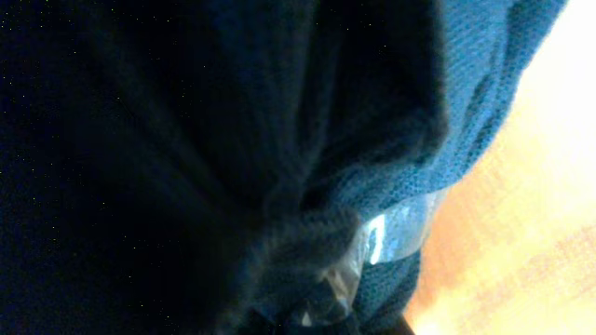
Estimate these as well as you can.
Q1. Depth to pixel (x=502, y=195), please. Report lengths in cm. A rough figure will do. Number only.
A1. 11

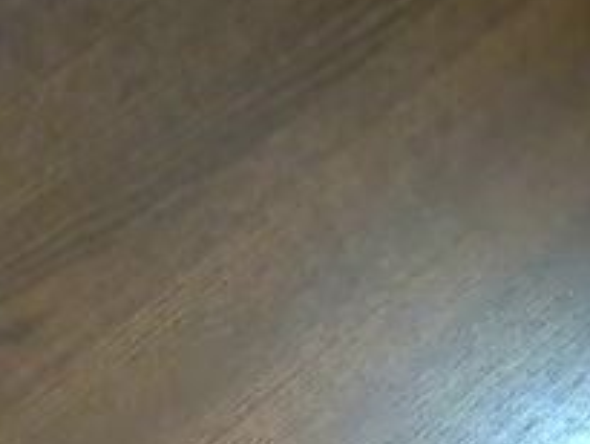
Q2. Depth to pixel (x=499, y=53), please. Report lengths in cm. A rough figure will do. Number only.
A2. 38

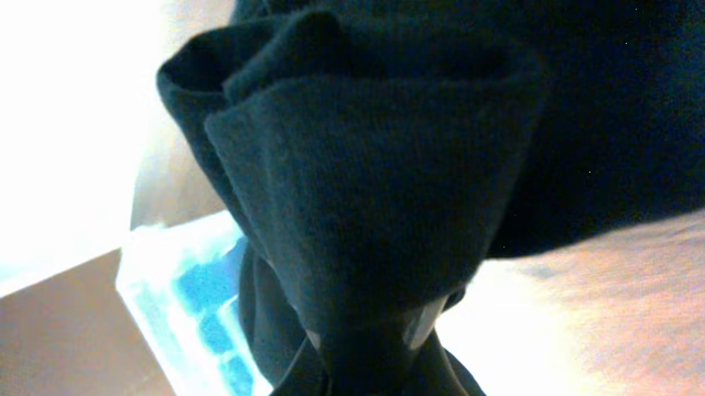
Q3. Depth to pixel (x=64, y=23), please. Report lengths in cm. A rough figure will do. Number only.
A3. 40

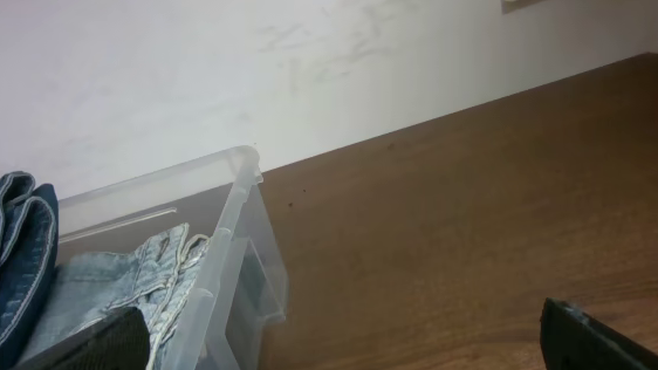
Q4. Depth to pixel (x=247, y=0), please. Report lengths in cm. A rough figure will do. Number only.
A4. 53

